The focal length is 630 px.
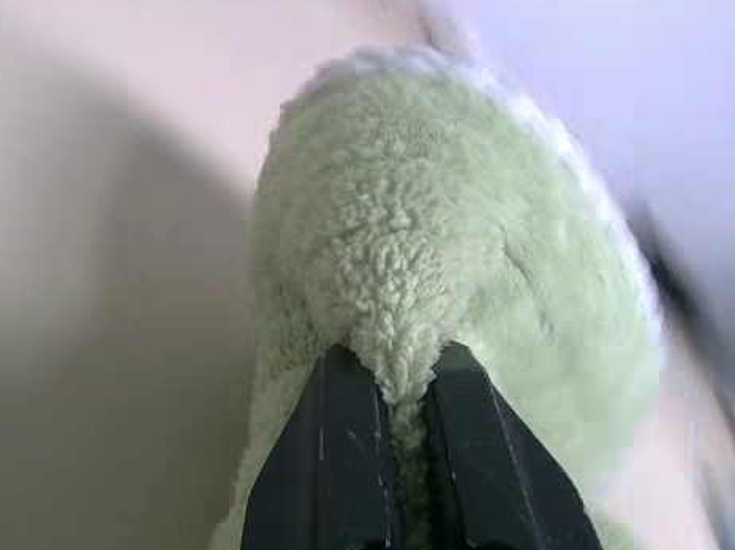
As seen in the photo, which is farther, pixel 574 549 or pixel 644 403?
pixel 644 403

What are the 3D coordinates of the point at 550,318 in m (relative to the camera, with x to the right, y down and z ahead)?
(0.032, 0.008, 0.111)

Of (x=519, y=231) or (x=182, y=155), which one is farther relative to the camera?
(x=182, y=155)

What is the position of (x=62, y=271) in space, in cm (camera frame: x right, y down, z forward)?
(-6.6, -0.1, 13.1)

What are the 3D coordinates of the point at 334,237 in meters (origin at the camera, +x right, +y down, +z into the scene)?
(-0.005, -0.005, 0.088)

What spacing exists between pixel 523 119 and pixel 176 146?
0.356 feet

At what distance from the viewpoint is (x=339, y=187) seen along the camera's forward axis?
93mm

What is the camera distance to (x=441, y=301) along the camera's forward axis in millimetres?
83

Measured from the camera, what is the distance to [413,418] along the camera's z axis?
0.243 ft

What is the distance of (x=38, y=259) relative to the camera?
128 mm

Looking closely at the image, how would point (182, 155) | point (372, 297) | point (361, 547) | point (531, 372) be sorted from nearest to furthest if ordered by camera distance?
1. point (361, 547)
2. point (372, 297)
3. point (531, 372)
4. point (182, 155)

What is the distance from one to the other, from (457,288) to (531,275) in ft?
0.079

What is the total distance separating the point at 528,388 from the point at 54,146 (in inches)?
4.76

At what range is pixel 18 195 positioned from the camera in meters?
0.132

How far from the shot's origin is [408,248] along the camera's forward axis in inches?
3.31

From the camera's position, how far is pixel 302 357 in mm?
91

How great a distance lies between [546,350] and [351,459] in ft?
0.188

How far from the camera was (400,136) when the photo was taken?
3.88 inches

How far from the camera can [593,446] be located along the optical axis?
12.3 centimetres

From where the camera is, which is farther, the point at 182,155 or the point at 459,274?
the point at 182,155

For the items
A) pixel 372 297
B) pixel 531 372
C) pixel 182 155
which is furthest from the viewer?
pixel 182 155

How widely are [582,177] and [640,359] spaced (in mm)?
42

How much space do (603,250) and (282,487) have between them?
3.31 inches
